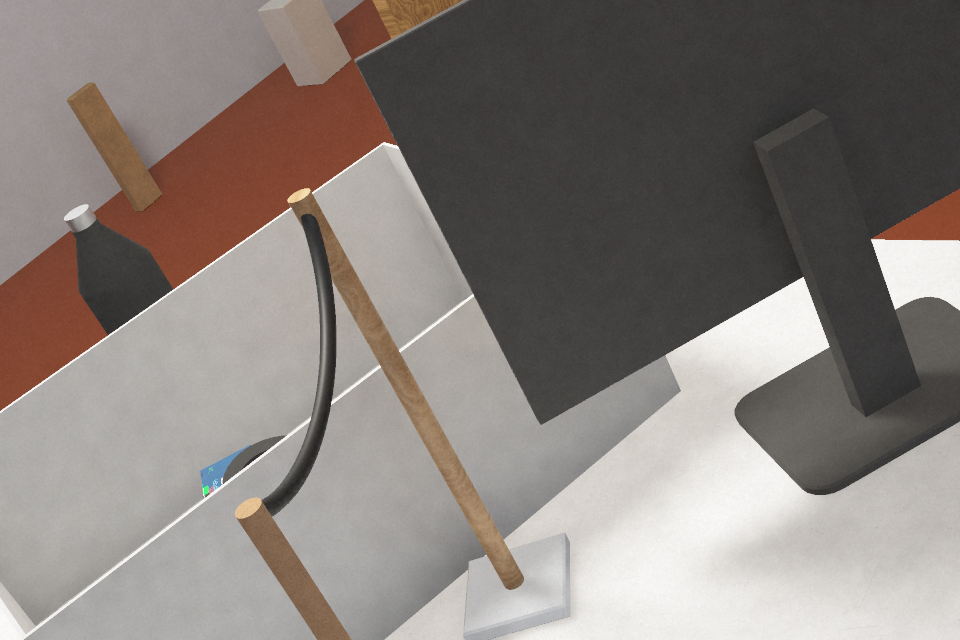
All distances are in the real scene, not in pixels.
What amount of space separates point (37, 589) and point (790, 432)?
794 millimetres

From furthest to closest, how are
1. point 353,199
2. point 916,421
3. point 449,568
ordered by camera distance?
point 353,199, point 449,568, point 916,421

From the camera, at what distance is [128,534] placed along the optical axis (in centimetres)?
159.6

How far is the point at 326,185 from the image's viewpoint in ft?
5.33

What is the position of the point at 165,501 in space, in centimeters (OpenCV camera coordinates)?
(-33.8, 19.5, 161.0)

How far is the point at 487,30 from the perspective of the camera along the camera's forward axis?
42.11 inches

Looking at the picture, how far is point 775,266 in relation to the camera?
47.94 inches

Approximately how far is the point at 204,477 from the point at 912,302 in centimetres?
71.0

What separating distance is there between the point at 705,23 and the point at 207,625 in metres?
0.62

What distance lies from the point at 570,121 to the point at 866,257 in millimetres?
278

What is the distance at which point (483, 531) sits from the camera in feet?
4.07

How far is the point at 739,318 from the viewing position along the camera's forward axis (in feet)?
4.89

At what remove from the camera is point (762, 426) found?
4.329 feet

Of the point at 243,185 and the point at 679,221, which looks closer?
the point at 679,221

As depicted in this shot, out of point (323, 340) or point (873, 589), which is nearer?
point (323, 340)

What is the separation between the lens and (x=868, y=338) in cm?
124.0

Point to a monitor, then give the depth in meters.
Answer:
[694,195], 1.170 meters

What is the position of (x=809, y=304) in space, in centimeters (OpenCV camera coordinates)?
(32.1, -1.5, 145.9)
